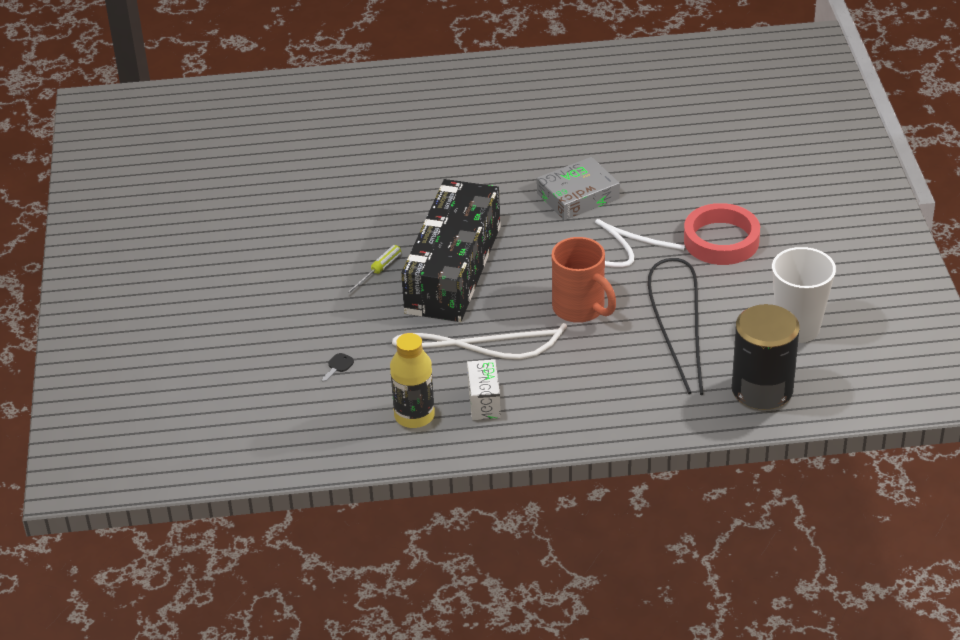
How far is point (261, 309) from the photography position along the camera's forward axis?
2.596 metres

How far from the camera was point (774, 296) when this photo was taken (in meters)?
2.499

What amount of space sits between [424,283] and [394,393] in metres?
0.190

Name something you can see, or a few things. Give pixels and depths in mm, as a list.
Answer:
- screwdriver [382,262]: 2635 mm

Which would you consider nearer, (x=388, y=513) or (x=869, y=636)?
(x=869, y=636)

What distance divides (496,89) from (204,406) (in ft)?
2.431

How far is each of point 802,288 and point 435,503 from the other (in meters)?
1.183

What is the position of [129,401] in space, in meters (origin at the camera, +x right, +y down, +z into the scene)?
(-0.426, 0.099, 2.476)

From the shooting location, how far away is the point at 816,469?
3.506m

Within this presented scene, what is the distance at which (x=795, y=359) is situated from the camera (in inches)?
94.49

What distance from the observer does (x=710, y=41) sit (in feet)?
9.904

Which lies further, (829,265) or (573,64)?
(573,64)

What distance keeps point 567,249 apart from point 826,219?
379 mm

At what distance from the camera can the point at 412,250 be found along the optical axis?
256.6 cm

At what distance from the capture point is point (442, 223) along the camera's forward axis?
8.546ft

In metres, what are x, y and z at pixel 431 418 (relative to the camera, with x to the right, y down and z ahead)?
(-0.058, 0.118, 2.432)

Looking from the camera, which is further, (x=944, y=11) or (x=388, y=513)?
(x=944, y=11)

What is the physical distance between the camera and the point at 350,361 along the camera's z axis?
8.245 ft
